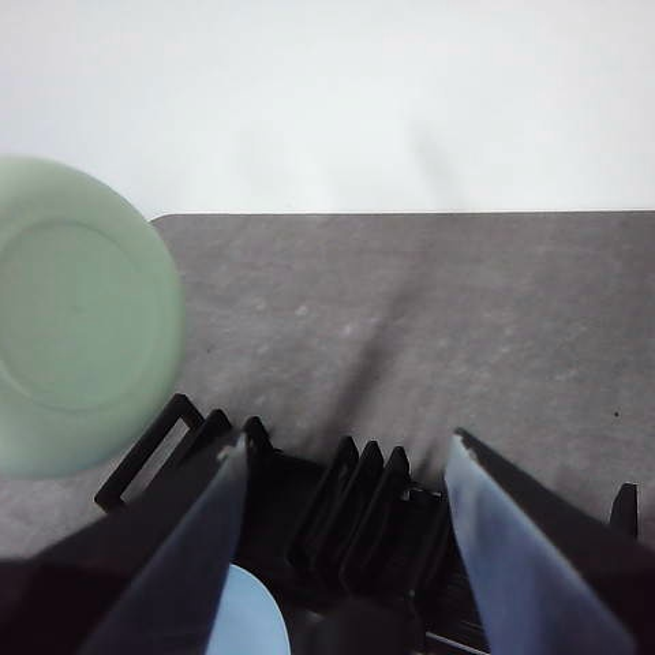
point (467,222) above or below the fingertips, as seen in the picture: above
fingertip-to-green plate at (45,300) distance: 24.6 centimetres
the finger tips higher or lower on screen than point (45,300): lower
